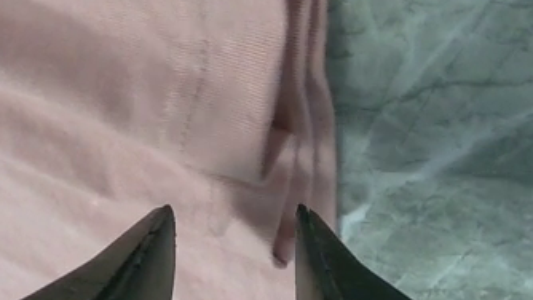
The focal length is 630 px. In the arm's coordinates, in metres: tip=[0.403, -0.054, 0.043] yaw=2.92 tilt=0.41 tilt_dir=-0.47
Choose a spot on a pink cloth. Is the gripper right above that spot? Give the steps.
Pink cloth: at (21, 32)
Where the gripper would land: (254, 185)
Offset right in the picture ~ -0.070 m
Offset up in the picture ~ 0.024 m
Picture right, in the arm's axes = (cos(yaw), sin(yaw)) = (cos(2.92), sin(2.92)) = (-0.976, 0.220)
Picture up, in the arm's axes = (-sin(yaw), cos(yaw)) = (-0.220, -0.976)
Move = offset right * picture right + offset up * picture up = -0.070 * (-0.976, 0.220) + 0.024 * (-0.220, -0.976) = (0.063, -0.039) m
Target = tip + move = (0.403, -0.054) + (0.063, -0.039) = (0.466, -0.093) m
Distance to move = sqrt(0.063**2 + (-0.039)**2) = 0.074 m
Lined up (within 0.02 m)? 0.074 >= 0.02, so no
